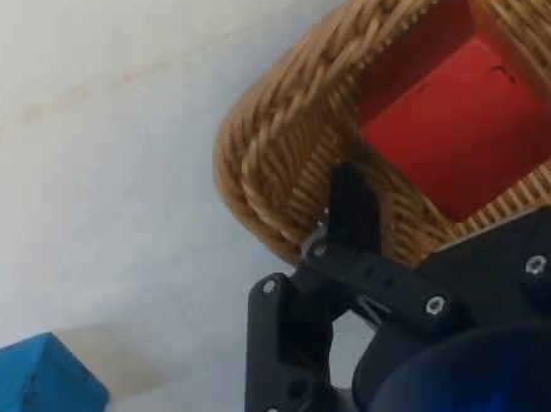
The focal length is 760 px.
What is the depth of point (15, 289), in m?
0.356
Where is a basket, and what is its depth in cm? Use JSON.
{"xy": [269, 145], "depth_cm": 24.7}
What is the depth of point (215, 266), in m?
0.351
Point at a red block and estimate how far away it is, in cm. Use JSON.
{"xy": [459, 110], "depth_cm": 23.1}
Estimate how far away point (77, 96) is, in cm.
29.7
